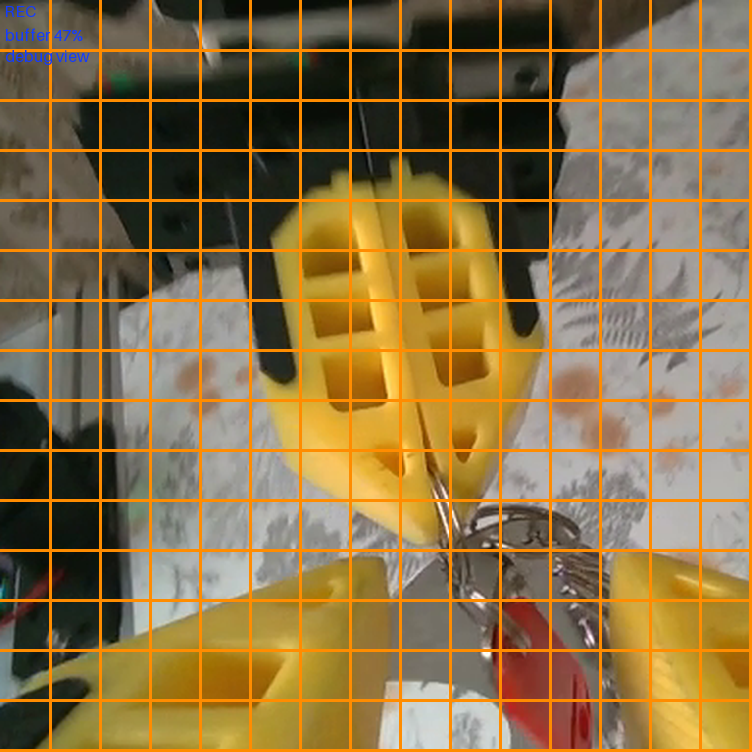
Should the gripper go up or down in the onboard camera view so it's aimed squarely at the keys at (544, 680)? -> Down
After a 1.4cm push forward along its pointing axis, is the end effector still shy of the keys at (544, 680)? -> Yes
